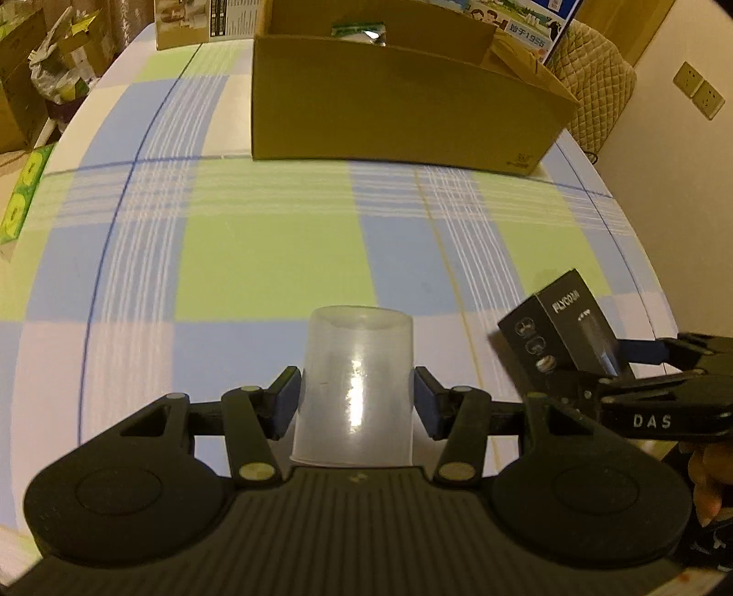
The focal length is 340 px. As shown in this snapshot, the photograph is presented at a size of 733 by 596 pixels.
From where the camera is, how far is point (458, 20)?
1.159 feet

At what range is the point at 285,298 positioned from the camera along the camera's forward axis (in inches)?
9.53

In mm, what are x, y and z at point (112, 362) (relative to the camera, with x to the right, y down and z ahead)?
(-171, 48, 188)

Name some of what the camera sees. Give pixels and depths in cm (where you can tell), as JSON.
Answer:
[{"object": "checked tablecloth", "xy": [257, 256], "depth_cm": 25.3}, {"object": "open cardboard carton", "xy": [403, 109], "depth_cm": 27.4}, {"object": "clear plastic cup", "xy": [355, 385]}]

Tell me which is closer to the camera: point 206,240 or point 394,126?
point 206,240

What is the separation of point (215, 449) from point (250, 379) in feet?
0.170

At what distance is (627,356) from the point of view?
0.180m

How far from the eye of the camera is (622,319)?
1.038ft

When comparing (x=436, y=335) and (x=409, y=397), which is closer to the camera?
(x=409, y=397)

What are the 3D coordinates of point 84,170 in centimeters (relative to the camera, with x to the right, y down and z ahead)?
(-28.4, -12.8, 25.1)

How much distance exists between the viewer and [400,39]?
38.0 cm

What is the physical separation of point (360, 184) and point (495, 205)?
153mm

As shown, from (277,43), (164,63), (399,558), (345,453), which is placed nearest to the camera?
(399,558)

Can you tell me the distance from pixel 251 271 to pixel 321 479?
0.207 meters

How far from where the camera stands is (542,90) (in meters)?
0.260

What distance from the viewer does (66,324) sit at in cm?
18.8

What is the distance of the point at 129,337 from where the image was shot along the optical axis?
200 mm

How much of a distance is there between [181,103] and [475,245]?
368 mm
